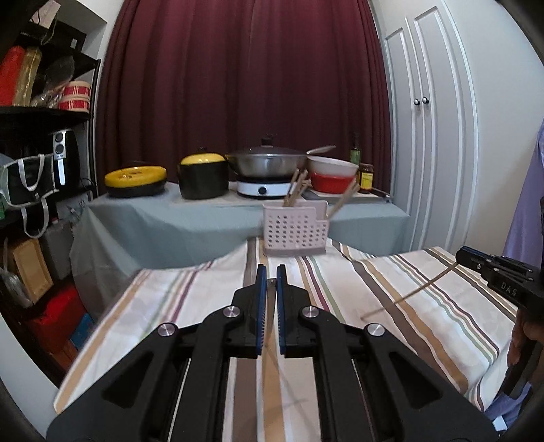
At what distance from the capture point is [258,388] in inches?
8.56

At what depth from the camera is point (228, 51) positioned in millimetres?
894

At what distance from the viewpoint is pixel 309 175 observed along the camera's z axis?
33.47 inches

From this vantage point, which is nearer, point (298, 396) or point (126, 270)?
point (298, 396)

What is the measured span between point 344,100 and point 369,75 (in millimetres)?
231

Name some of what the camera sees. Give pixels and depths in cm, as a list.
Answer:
- striped cloth (425, 316): 31.0 cm

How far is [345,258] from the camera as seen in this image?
571 millimetres

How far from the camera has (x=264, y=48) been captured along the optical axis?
883 mm

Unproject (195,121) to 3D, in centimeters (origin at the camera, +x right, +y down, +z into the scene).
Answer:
(-42.9, -55.3, 102.3)

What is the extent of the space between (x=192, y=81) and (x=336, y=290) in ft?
3.999

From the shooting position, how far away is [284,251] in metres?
0.586

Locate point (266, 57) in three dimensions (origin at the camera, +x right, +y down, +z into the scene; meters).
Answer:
(-0.033, -0.907, 0.915)

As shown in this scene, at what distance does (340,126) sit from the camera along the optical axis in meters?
1.128

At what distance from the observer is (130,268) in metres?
0.652

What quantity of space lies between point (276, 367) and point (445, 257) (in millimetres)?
648

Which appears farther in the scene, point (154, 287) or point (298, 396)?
point (154, 287)

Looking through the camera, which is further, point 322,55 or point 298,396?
point 322,55

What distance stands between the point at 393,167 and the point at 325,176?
24.58 inches
